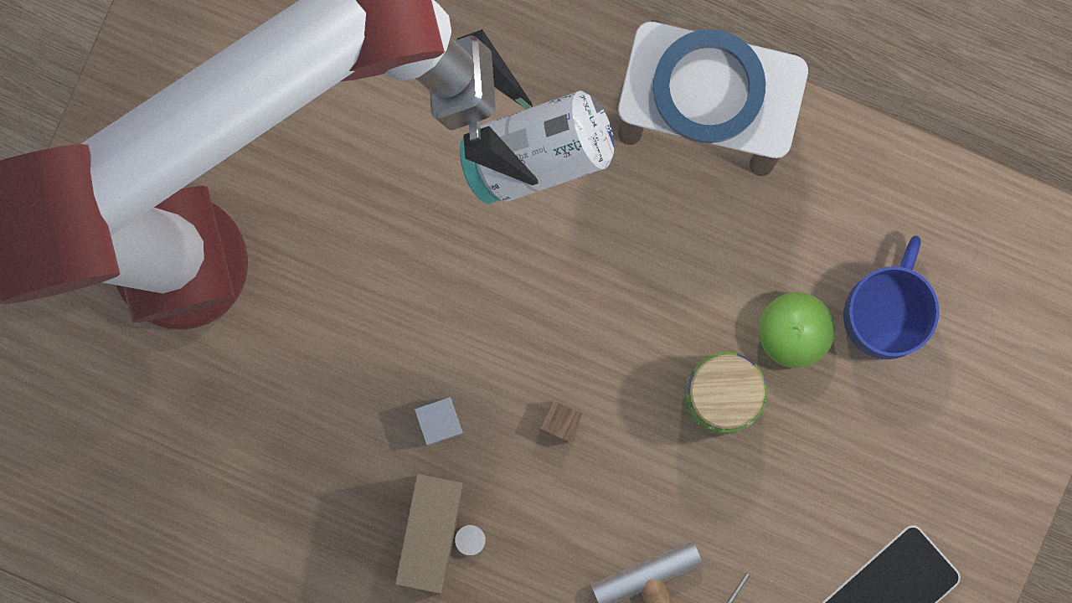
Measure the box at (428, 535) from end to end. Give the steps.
Physical size ≈ 11.0 cm
Edges: (418, 589), (440, 478)
Apparent size = √((440 - 418)² + (589 - 478)²) = 113 px
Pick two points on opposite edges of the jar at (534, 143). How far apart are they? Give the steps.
Physical size ≈ 7.5 cm
Edges: (523, 109), (549, 187)
Apparent size = √((549 - 523)² + (187 - 109)²) = 82 px
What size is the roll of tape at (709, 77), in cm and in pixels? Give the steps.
Physical size ≈ 10.7 cm
Edges: (709, 29), (709, 142)
Apparent size = 142 - 29 = 113 px
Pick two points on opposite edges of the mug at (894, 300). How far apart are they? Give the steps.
Physical size ≈ 8.7 cm
Edges: (871, 273), (928, 340)
Apparent size = √((928 - 871)² + (340 - 273)²) = 88 px
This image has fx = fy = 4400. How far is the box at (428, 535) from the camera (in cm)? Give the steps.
Depth = focal length · physical size / apparent size = 4400 · 11.0 / 113 = 428.3 cm
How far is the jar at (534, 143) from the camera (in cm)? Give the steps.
Depth = focal length · physical size / apparent size = 4400 · 7.5 / 82 = 402.4 cm
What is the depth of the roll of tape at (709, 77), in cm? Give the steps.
Depth = focal length · physical size / apparent size = 4400 · 10.7 / 113 = 416.6 cm
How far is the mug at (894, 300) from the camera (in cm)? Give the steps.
Depth = focal length · physical size / apparent size = 4400 · 8.7 / 88 = 435.0 cm
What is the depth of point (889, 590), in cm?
435.9
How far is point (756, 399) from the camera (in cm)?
427.2
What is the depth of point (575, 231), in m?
4.385
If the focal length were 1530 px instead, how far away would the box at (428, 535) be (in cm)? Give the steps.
Depth = focal length · physical size / apparent size = 1530 · 11.0 / 113 = 148.9 cm
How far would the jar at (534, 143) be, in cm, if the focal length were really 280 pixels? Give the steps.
Depth = focal length · physical size / apparent size = 280 · 7.5 / 82 = 25.6 cm
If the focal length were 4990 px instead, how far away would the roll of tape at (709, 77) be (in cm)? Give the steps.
Depth = focal length · physical size / apparent size = 4990 · 10.7 / 113 = 472.5 cm
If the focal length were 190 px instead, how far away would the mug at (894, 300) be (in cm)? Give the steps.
Depth = focal length · physical size / apparent size = 190 · 8.7 / 88 = 18.8 cm
